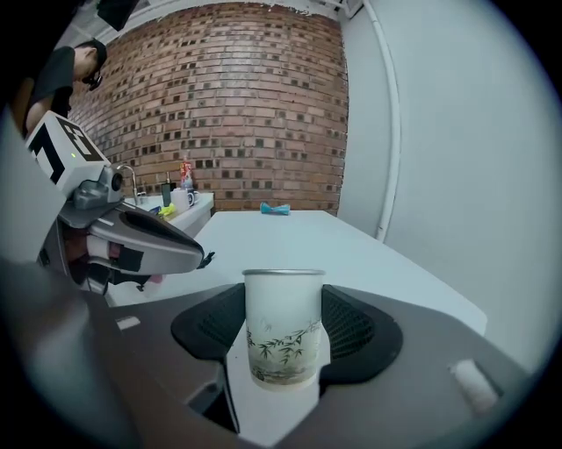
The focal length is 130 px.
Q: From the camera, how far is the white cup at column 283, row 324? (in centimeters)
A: approximately 6.8 cm
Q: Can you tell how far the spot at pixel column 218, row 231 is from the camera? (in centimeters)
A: approximately 41.1 cm
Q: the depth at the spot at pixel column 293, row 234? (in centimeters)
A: approximately 42.8 cm
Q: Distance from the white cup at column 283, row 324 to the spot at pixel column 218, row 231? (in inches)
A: approximately 15.8 in
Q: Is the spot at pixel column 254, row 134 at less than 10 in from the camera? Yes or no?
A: no
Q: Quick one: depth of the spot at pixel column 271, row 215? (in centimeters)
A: approximately 60.8 cm
